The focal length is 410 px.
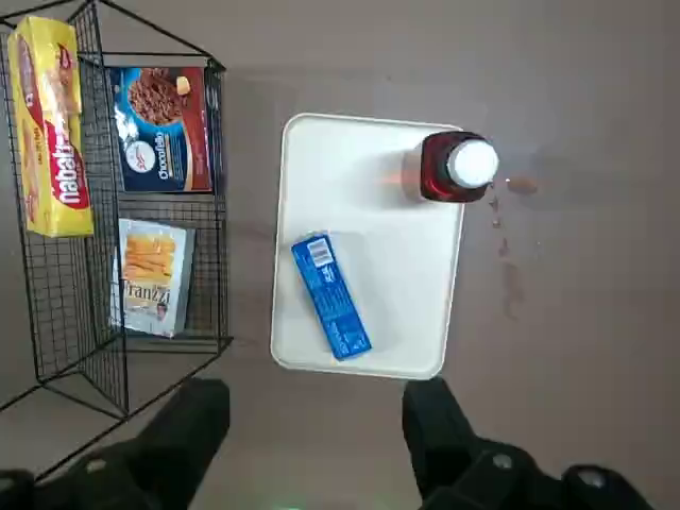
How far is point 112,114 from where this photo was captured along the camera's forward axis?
0.56 metres

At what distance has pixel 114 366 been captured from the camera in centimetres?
64.7

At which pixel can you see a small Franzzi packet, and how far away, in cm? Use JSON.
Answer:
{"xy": [150, 275], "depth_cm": 57.3}

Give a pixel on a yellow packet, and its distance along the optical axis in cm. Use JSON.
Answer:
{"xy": [50, 129], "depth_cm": 37.5}

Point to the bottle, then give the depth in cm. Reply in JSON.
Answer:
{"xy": [456, 168], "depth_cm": 34.9}

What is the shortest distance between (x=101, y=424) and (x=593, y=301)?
0.80m

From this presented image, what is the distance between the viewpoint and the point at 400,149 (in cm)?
58.6

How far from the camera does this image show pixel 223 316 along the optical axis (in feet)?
2.08

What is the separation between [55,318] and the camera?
63.6 centimetres

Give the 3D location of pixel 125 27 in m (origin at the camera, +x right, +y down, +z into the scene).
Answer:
(-0.302, -0.323, 0.566)

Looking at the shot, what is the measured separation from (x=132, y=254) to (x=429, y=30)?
20.26 inches

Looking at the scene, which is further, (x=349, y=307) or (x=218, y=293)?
(x=218, y=293)

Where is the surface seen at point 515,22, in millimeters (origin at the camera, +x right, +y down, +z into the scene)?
(236, -323, 556)

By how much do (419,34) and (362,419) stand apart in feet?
1.90

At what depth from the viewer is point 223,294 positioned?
62.7 centimetres

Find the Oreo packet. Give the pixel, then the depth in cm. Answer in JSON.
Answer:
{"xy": [330, 296], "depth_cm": 56.3}

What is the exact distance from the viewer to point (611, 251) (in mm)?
606

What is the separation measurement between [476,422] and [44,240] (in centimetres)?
72.5

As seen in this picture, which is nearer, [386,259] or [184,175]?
[184,175]

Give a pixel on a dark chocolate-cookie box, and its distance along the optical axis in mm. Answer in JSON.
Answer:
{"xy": [160, 129], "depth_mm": 528}

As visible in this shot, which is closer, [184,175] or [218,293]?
[184,175]

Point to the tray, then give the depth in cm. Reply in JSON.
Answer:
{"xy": [361, 181], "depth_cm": 59.4}

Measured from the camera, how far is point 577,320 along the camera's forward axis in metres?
0.62
